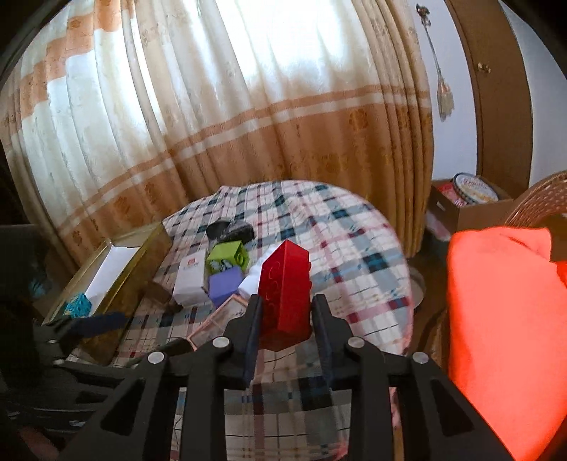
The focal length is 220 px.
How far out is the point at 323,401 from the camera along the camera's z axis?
11.2 cm

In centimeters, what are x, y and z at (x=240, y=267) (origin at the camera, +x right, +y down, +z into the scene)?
(-5.2, 2.7, 24.3)

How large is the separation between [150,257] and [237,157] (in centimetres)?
43.1

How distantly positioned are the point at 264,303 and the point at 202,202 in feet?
1.507

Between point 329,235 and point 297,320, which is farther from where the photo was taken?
point 329,235

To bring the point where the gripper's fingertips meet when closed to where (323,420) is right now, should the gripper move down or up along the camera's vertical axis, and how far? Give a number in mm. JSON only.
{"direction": "down", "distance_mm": 72}

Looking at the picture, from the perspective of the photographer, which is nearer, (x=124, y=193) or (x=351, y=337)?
(x=351, y=337)

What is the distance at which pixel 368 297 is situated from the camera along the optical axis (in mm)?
170

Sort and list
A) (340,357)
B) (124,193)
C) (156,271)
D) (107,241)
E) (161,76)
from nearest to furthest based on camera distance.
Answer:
(340,357)
(156,271)
(107,241)
(161,76)
(124,193)

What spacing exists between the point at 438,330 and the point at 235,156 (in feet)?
2.228

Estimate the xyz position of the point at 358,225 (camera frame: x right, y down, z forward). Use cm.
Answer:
(8.9, -2.3, 25.6)

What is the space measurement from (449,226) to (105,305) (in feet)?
3.352

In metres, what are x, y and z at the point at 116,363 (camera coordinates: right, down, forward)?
(-0.205, 0.144, 0.173)

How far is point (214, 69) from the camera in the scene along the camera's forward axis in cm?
45.9

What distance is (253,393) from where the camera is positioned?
128 mm

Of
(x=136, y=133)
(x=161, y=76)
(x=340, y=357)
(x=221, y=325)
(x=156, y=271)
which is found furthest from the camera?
(x=136, y=133)

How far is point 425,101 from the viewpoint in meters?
0.512

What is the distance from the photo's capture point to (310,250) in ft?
0.829

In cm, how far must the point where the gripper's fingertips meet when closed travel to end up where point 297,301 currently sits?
1.9

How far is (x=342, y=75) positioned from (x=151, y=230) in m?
0.739

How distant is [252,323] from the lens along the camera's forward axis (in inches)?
3.58

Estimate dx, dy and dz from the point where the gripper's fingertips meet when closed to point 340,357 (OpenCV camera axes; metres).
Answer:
(0.019, 0.005, -0.058)

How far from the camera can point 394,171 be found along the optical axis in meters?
0.664

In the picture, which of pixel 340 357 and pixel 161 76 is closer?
pixel 340 357

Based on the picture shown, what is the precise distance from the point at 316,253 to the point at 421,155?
680mm

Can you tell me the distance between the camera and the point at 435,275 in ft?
2.616

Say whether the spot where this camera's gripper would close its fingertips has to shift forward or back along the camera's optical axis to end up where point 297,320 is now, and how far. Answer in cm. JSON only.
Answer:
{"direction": "back", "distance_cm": 2.4}
